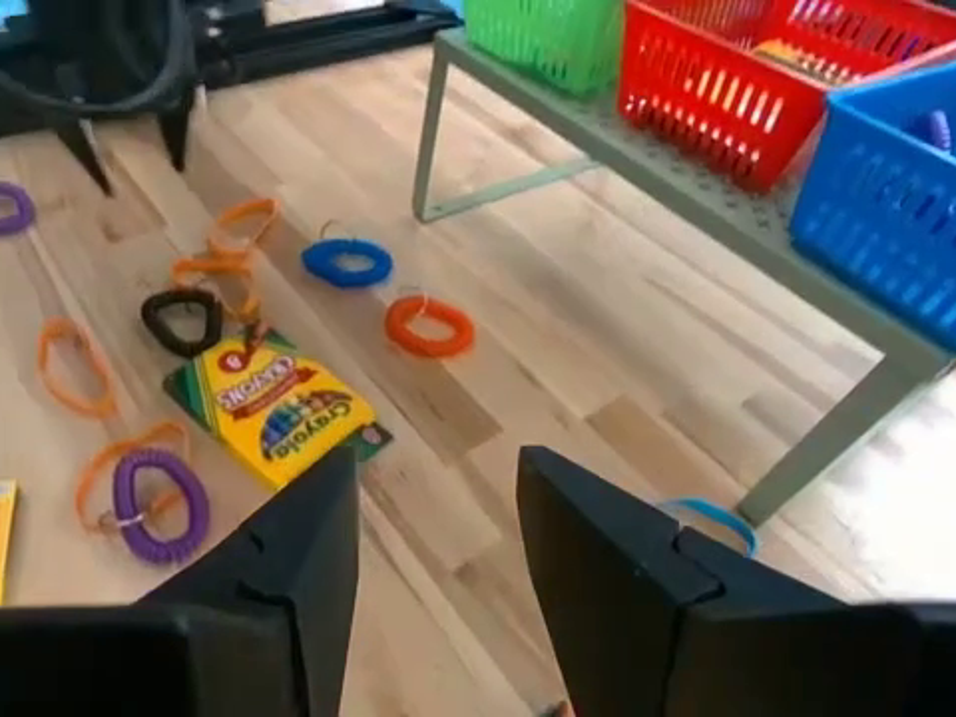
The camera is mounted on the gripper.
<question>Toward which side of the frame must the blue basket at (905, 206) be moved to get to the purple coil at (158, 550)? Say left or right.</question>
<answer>Left</answer>
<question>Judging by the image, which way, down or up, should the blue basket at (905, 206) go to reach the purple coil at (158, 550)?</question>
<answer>Down</answer>
